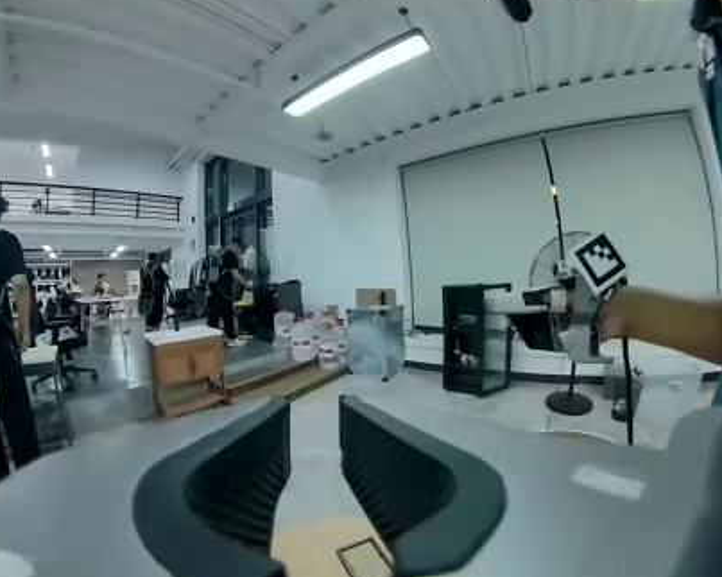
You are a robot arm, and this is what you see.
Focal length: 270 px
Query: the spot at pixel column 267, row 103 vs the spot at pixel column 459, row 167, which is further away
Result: the spot at pixel column 459, row 167
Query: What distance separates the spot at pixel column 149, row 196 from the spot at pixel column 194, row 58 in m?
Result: 4.86 meters
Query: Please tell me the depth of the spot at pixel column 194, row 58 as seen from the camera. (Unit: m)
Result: 1.35 meters
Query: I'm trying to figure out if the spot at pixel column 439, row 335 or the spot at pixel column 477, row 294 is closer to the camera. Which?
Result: the spot at pixel column 477, row 294
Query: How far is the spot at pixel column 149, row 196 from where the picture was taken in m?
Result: 4.70 meters
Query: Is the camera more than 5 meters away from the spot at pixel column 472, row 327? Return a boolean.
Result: false
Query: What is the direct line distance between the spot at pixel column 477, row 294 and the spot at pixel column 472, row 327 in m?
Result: 0.35 meters
